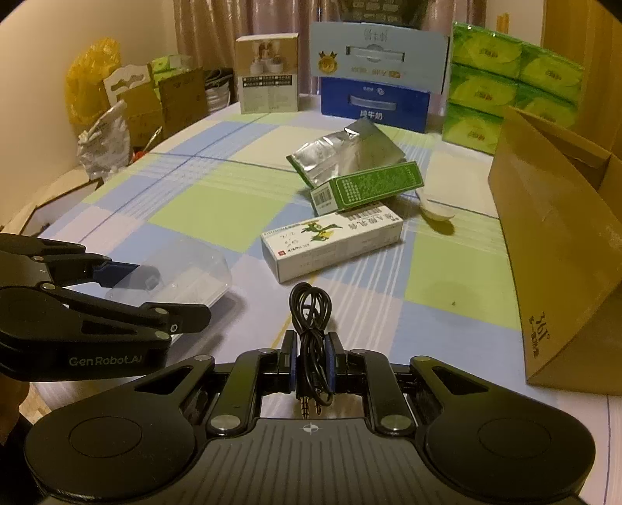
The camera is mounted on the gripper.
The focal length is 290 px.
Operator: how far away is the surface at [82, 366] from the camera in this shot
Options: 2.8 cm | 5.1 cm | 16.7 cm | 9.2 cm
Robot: 9.2 cm
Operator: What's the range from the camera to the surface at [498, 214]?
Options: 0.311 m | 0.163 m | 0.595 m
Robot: 0.311 m
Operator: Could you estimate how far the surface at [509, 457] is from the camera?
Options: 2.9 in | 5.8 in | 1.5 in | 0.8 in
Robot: 1.5 in
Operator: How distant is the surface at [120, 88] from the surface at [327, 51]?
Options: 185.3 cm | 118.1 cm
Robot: 118.1 cm
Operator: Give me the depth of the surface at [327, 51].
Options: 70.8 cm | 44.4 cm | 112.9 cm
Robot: 44.4 cm
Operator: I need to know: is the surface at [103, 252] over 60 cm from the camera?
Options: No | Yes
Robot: No
